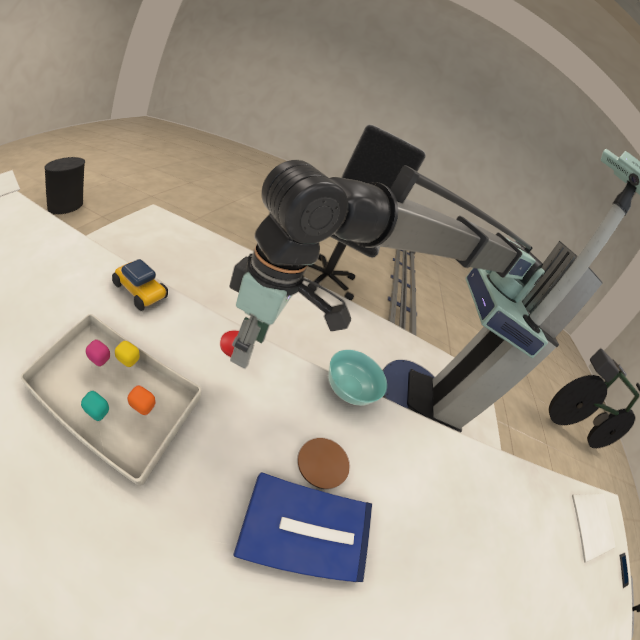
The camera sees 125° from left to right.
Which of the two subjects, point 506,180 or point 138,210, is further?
point 506,180

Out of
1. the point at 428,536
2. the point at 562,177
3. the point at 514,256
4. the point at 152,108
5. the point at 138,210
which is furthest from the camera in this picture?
the point at 152,108

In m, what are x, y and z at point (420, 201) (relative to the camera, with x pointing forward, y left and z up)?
(4.748, -1.799, 2.121)

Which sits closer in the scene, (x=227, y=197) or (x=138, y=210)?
(x=138, y=210)

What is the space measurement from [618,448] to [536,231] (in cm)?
410.4

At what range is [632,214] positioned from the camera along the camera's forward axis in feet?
10.547

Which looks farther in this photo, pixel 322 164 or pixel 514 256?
pixel 322 164

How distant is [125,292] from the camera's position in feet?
1.681

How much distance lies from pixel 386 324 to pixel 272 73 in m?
5.074

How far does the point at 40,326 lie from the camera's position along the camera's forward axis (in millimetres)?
365

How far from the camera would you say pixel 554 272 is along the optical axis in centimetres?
86.8

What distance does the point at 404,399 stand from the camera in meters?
1.329

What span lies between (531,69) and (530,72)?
0.230 ft

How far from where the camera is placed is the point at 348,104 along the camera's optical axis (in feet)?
13.362

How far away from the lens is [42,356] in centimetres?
31.5

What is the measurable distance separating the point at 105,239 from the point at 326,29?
5029 millimetres

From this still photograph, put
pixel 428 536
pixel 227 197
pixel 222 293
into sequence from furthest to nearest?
pixel 227 197 > pixel 222 293 > pixel 428 536

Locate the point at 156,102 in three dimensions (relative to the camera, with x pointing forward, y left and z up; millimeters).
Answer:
(4601, 3691, 4910)

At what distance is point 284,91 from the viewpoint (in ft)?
13.603

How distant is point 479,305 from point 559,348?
4.732 m

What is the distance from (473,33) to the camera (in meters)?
2.672

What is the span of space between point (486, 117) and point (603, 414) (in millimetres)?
4656

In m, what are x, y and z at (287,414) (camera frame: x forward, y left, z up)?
(0.480, 0.055, -0.161)
